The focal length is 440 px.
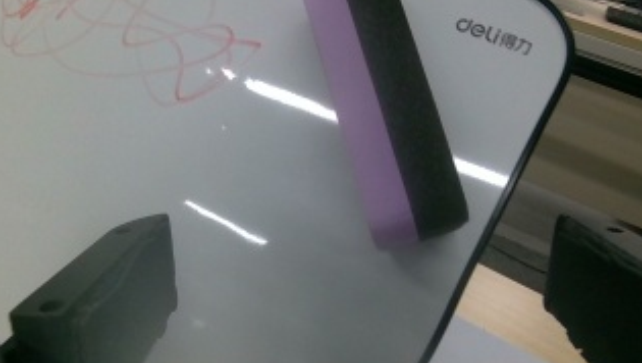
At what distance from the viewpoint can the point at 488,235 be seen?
163mm

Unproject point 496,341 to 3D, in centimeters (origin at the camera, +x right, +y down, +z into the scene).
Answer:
(14.0, 12.8, 34.6)

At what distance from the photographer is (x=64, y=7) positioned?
0.227 m

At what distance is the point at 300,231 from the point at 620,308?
0.119 metres

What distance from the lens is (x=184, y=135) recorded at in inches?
7.82

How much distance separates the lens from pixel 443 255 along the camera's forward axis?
0.538 feet

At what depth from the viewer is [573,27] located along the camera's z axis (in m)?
1.142

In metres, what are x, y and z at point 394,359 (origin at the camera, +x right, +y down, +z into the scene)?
(0.027, 0.067, 0.161)

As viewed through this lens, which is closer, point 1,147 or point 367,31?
point 367,31

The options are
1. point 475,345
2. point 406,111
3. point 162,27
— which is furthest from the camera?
point 475,345

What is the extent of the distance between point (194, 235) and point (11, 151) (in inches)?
4.37

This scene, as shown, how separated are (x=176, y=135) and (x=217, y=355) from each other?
97 mm

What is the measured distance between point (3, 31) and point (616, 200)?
1478 mm

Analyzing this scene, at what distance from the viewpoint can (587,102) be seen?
47.29 inches

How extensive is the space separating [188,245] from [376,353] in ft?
0.293

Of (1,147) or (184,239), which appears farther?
(1,147)

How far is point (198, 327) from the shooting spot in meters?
0.181

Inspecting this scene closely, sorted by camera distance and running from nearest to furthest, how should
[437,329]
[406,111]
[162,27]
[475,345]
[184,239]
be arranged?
[406,111]
[437,329]
[184,239]
[162,27]
[475,345]

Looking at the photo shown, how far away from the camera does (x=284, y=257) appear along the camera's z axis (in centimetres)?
17.8

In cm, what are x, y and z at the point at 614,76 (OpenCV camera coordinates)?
(54.9, -19.6, 83.5)

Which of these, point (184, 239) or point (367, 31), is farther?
point (184, 239)

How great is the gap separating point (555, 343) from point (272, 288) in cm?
31.0

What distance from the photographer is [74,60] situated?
8.67 inches
